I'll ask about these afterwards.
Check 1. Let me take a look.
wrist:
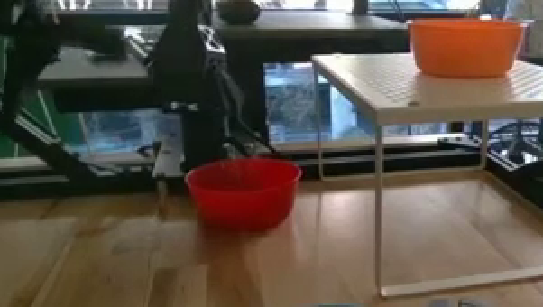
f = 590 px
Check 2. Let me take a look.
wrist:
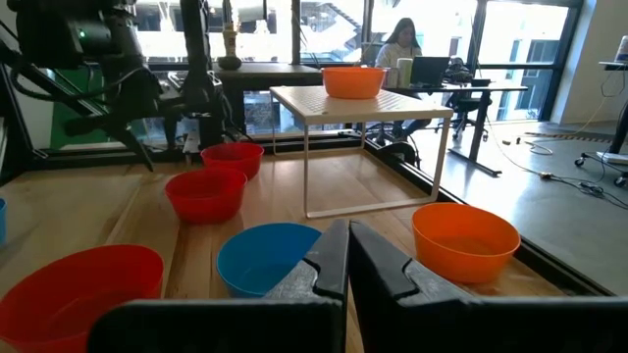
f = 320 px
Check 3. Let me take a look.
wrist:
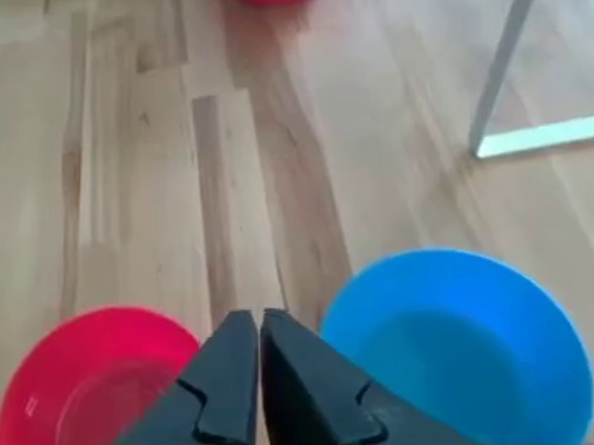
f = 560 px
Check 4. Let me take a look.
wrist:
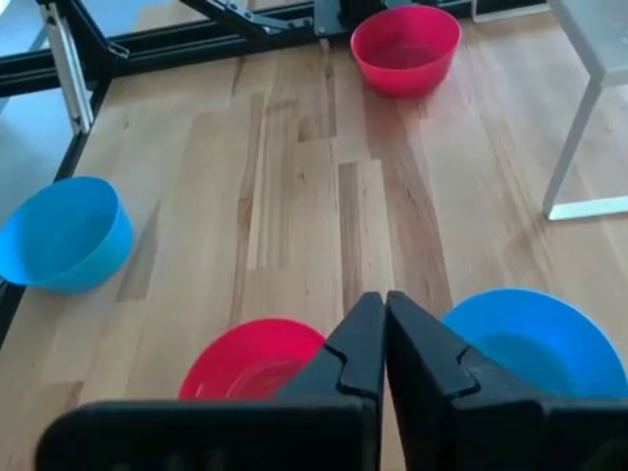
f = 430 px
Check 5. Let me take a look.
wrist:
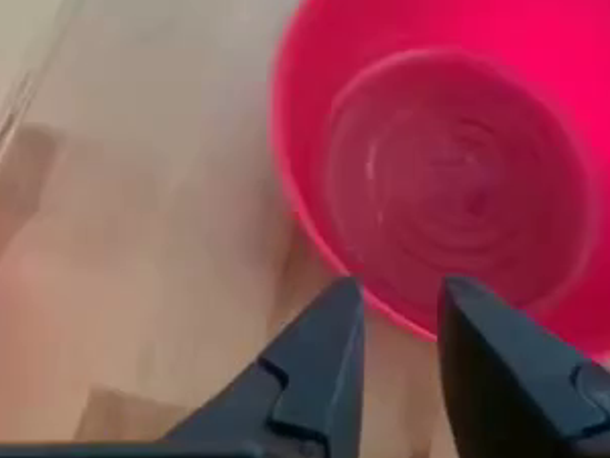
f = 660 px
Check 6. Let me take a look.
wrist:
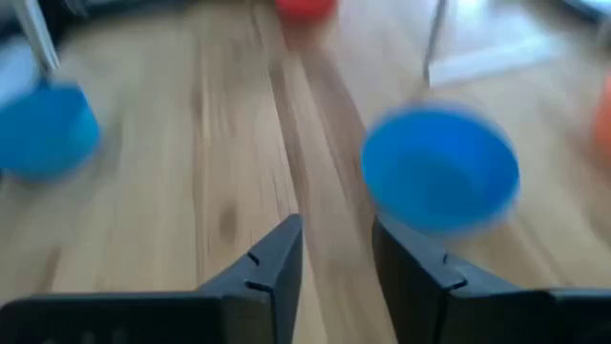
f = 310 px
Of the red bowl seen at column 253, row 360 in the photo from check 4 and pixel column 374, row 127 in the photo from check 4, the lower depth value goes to the red bowl seen at column 253, row 360 in the photo from check 4.
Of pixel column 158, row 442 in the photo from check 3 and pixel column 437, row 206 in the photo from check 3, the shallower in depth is pixel column 158, row 442 in the photo from check 3.
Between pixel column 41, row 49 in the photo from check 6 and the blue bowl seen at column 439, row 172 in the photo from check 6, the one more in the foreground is the blue bowl seen at column 439, row 172 in the photo from check 6.
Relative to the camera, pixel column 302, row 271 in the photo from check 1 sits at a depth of 0.522 metres.
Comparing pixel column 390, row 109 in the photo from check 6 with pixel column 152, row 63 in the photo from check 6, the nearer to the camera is pixel column 390, row 109 in the photo from check 6.
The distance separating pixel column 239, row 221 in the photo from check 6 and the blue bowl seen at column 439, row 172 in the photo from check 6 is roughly 0.189 metres.
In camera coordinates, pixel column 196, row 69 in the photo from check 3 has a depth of 0.448 metres.
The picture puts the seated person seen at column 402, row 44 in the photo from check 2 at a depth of 2.864 metres.
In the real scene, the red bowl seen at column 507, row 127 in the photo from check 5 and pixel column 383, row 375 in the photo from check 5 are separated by 0.086 metres, point to point.
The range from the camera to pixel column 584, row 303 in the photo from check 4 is 0.313 metres.
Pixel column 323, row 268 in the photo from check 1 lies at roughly 0.527 metres from the camera.
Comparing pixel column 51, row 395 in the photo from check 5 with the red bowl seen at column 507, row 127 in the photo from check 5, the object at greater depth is the red bowl seen at column 507, row 127 in the photo from check 5.
